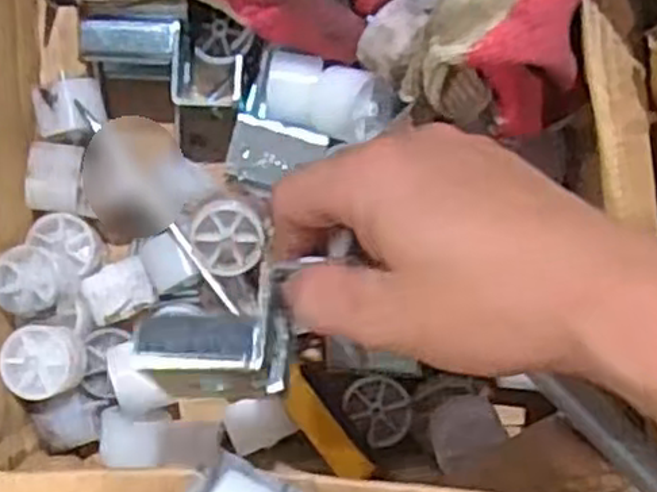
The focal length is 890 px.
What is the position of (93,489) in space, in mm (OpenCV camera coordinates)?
(-95, 99, 350)

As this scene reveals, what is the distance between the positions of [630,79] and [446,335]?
0.503 feet

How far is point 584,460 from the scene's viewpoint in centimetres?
35.6

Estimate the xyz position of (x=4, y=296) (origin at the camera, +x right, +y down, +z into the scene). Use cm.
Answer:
(-15.4, 2.4, 41.3)

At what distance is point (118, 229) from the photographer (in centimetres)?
46.6

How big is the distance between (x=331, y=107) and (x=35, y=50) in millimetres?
167

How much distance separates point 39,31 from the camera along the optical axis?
47.0 centimetres

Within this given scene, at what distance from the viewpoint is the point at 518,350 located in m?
0.251

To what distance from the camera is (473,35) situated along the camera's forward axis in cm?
35.3

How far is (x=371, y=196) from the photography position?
273 mm

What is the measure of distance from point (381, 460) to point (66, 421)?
15.6 cm

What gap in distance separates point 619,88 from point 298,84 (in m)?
0.152

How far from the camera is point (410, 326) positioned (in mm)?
264

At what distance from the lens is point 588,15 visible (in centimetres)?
35.0

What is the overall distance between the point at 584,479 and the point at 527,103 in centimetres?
15.9

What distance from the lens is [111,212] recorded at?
46.6 centimetres

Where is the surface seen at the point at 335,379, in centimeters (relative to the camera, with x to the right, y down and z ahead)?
(0.3, 6.5, 42.8)
